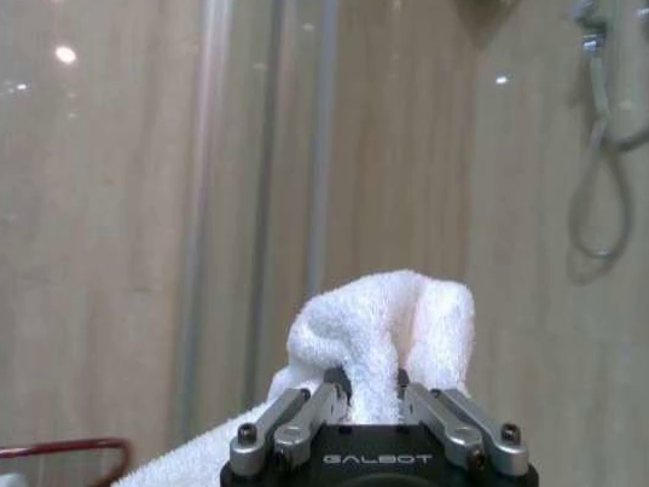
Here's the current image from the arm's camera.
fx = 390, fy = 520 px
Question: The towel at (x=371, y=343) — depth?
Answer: 0.180 m

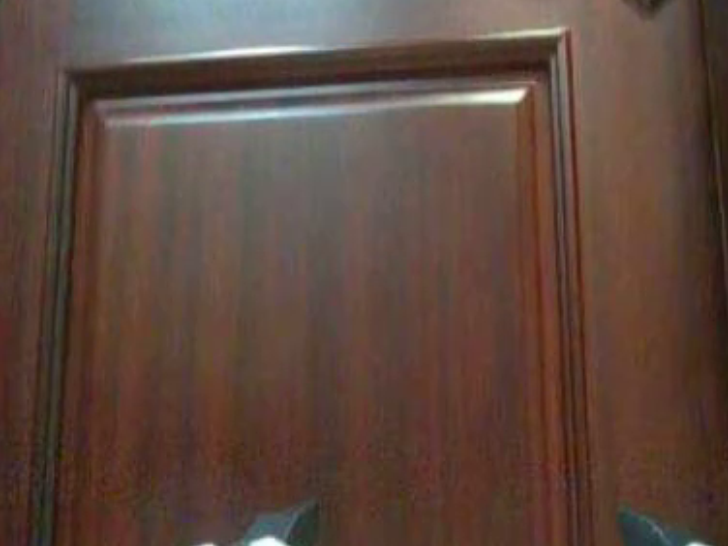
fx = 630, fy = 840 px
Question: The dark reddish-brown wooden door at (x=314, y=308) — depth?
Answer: 0.521 m

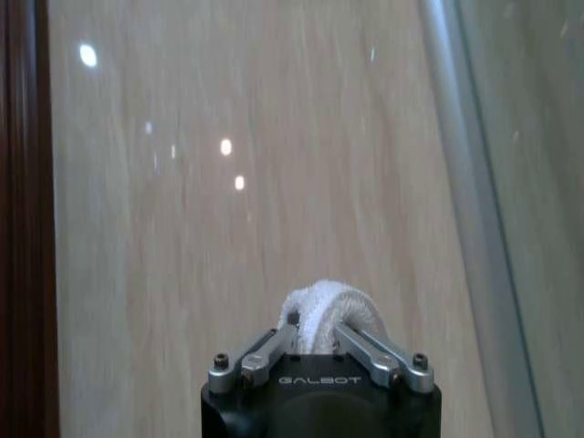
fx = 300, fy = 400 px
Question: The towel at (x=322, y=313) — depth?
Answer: 0.169 m

